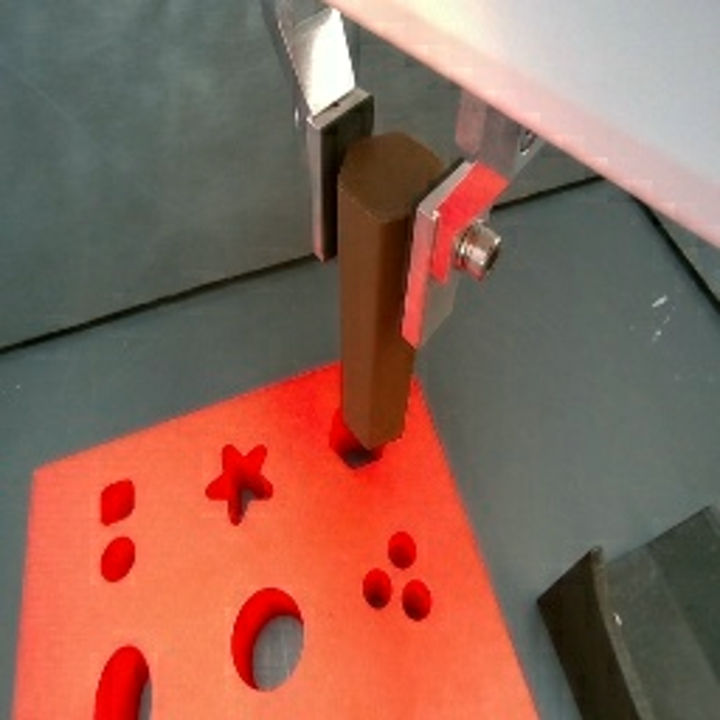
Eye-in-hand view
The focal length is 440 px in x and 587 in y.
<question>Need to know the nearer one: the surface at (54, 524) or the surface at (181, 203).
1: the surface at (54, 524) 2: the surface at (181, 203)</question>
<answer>1</answer>
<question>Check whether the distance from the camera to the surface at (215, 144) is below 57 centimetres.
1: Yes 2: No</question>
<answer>1</answer>
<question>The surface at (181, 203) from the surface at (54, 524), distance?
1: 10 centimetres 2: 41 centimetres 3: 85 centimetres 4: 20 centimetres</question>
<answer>4</answer>
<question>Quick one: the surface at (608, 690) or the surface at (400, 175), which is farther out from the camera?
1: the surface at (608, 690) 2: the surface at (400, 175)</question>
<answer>1</answer>
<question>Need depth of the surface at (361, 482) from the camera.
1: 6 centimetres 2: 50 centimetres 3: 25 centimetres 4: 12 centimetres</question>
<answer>3</answer>
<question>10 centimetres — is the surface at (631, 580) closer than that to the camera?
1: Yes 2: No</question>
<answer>2</answer>
